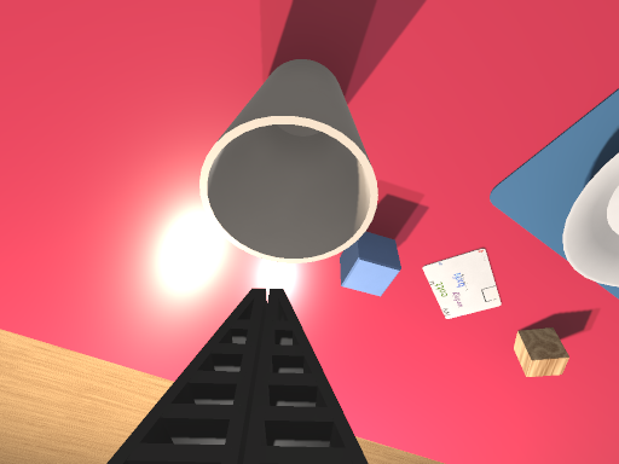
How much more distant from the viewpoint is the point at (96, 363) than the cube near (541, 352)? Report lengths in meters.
1.311 meters.
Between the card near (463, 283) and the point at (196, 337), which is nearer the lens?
The card near (463, 283).
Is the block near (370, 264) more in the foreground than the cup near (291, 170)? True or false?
False.
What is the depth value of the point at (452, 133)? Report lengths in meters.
0.238 meters.
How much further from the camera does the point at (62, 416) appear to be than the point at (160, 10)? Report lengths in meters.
1.885 meters.
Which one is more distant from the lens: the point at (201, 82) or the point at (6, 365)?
The point at (6, 365).
